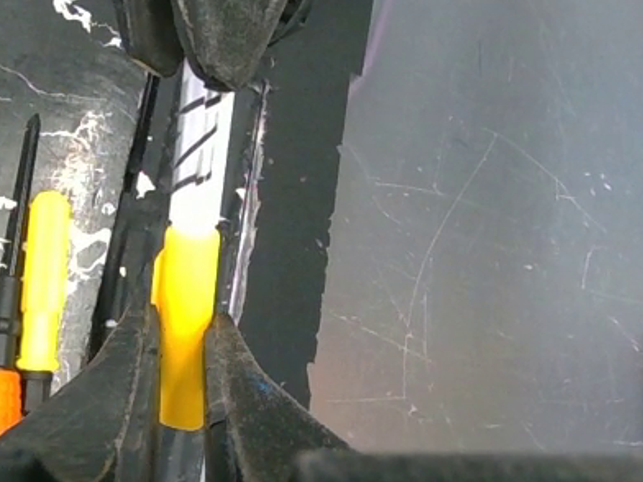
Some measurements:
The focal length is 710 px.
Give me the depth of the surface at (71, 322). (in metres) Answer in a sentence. The surface at (71, 322) lies at roughly 0.317 m from the camera.
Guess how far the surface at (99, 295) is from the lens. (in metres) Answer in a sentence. The surface at (99, 295) sits 0.328 m from the camera.
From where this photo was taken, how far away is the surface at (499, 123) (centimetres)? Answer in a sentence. Looking through the camera, the surface at (499, 123) is about 51.3 cm away.
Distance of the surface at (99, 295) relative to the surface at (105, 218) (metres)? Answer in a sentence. distance from the surface at (105, 218) to the surface at (99, 295) is roughly 0.038 m
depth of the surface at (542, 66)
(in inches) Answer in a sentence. Along the camera's viewing axis, the surface at (542, 66) is 21.7 in out.
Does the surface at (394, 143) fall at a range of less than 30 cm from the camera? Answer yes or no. no
